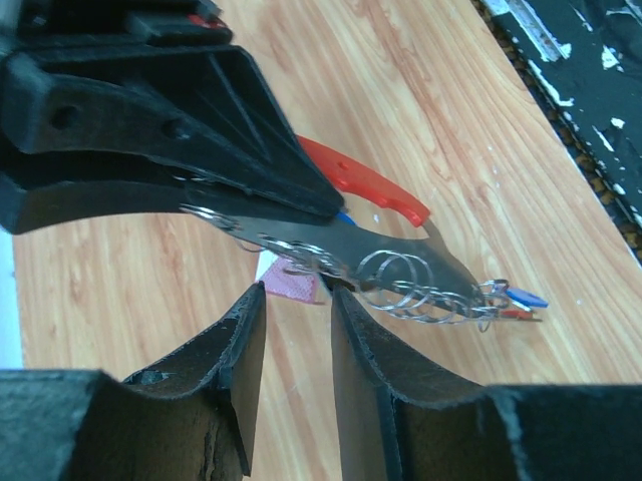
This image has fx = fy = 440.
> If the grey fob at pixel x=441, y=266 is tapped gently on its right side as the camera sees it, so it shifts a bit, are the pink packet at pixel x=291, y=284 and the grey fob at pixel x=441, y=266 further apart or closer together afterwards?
closer together
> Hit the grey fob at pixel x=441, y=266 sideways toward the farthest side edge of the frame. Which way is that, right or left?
left
